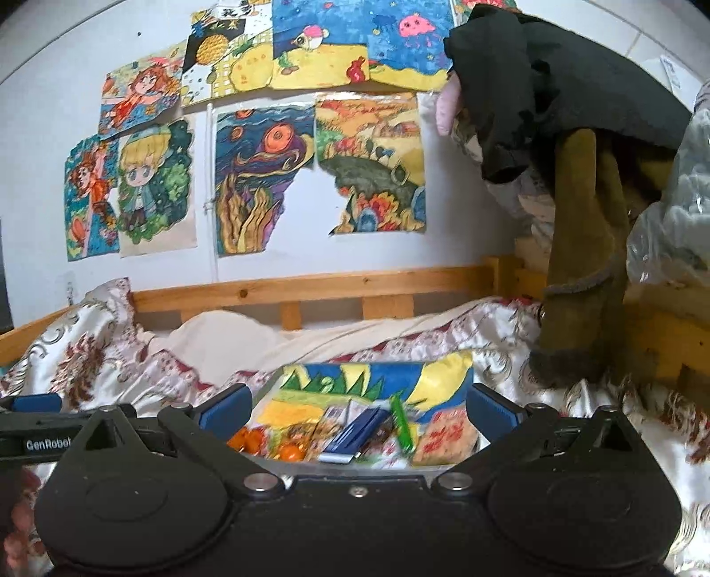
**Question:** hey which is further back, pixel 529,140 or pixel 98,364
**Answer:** pixel 98,364

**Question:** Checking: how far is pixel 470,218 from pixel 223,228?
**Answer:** 618 millimetres

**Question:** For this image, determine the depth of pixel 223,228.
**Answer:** 760 millimetres

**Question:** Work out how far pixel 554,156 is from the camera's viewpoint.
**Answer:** 403 millimetres

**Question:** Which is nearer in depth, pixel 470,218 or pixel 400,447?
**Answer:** pixel 400,447

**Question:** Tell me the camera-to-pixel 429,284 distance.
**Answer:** 757 millimetres

